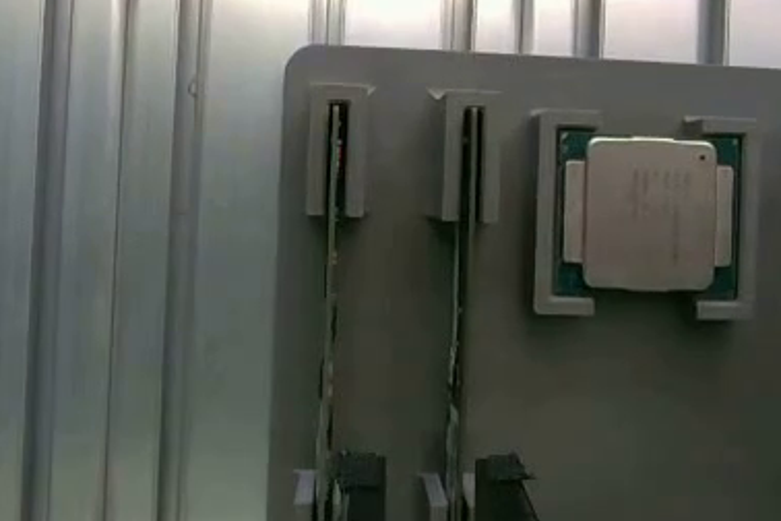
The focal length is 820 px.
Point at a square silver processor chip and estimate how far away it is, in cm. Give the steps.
Location: (651, 187)
Edge pixels: (646, 291), (653, 140)
Size in pixels = sqrt((653 - 646)^2 + (291 - 140)^2) = 151 px
Actual size: about 4.3 cm
Distance = focal length * actual size / size in pixels = 820 * 4.3 / 151 = 23.4 cm
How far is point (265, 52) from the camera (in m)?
0.24
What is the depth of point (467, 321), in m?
0.23
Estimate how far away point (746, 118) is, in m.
0.25
